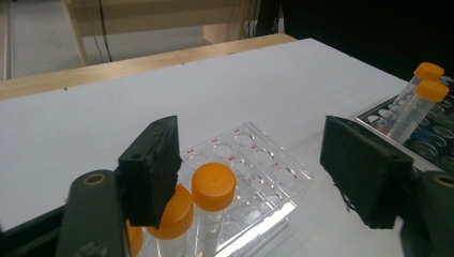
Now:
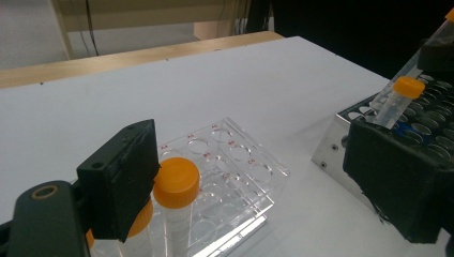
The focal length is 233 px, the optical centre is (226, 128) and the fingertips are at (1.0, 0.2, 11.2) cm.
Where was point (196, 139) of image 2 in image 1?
[220, 143]
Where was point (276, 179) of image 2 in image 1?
[300, 182]
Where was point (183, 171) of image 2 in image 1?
[221, 176]
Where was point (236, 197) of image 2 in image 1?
[259, 200]
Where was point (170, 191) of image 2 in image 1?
[208, 194]
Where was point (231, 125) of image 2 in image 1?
[253, 129]
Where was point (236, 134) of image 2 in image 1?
[258, 138]
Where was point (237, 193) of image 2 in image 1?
[259, 196]
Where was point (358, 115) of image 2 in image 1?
[376, 118]
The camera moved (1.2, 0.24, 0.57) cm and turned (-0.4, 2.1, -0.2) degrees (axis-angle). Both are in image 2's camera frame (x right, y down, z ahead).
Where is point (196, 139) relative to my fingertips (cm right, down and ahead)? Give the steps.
In image 1: (220, 143)
Lens distortion: small
Corrected for the turn = (220, 143) rotated by (0.4, -2.1, 0.2) degrees = (211, 141)
Parallax in x = 211 - 196 = 15 px
Pixels from centre = 211 - 226 = -15 px
Depth = (focal length * move right - pixels from centre * move ahead) / parallax = (233 * 1.2 - (-15) * 0.57) / 15 = (279.6 - (-8.55)) / 15 = 288.15 / 15 = 19.2 cm
Right of the camera = (x - centre x) * depth / focal length = (196 - 226) * 19.2 / 233 = -2.5 cm
Down from the camera = (y - centre y) * depth / focal length = (139 - 128) * 19.2 / 233 = 0.9 cm
From the fingertips = (right, down, depth) - fingertips = (-2.5, 0.9, 19.2) - (1.0, 0.2, 11.2) = (-3.5, 0.7, 8.0) cm
Between the fingers? no
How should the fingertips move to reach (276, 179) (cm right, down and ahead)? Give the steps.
In image 1: (300, 182)
Lens distortion: small
Corrected for the turn = (300, 182) rotated by (0.4, -2.1, 0.2) degrees = (290, 180)
Parallax in x = 290 - 276 = 14 px
Pixels from centre = 290 - 226 = 64 px
Depth = (focal length * move right - pixels from centre * move ahead) / parallax = (233 * 1.2 - 64 * 0.57) / 14 = (279.6 - 36.48) / 14 = 243.12 / 14 = 17.4 cm
Right of the camera = (x - centre x) * depth / focal length = (276 - 226) * 17.4 / 233 = 3.7 cm
Down from the camera = (y - centre y) * depth / focal length = (179 - 128) * 17.4 / 233 = 3.8 cm
From the fingertips = (right, down, depth) - fingertips = (3.7, 3.8, 17.4) - (1.0, 0.2, 11.2) = (2.7, 3.6, 6.2) cm
Between the fingers? no
